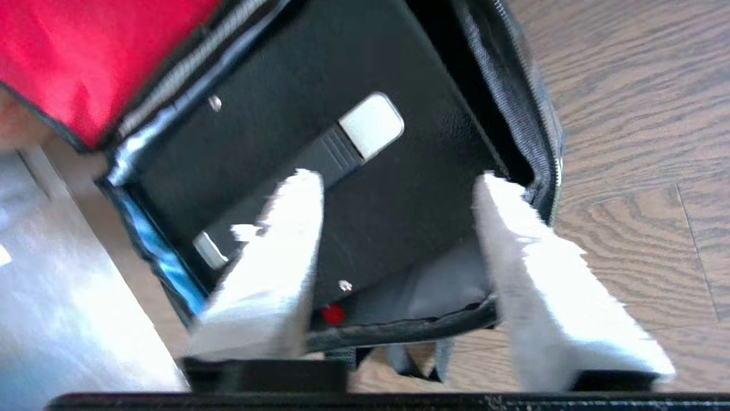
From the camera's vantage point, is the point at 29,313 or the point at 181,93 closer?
the point at 181,93

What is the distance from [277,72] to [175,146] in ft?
0.36

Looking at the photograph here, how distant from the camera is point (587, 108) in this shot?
11.66 inches

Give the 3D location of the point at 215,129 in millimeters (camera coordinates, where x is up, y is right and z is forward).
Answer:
(56, -108, 259)

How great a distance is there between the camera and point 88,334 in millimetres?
730

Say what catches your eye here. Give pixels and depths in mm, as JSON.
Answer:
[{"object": "case", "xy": [398, 188], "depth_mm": 224}]

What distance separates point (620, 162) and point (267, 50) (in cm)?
28.5

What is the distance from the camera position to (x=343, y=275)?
0.26 meters

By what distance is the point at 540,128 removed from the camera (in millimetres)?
169

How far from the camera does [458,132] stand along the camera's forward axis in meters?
0.20

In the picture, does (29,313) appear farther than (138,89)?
Yes

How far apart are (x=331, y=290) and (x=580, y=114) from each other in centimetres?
24.5

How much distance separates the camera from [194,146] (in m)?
0.27

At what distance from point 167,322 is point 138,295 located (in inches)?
2.70

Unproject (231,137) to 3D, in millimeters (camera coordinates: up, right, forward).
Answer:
(50, -95, 256)

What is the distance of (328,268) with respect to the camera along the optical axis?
26.3 centimetres

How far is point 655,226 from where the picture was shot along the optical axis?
11.97 inches

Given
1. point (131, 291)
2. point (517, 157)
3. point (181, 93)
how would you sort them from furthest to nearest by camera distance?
point (131, 291)
point (181, 93)
point (517, 157)
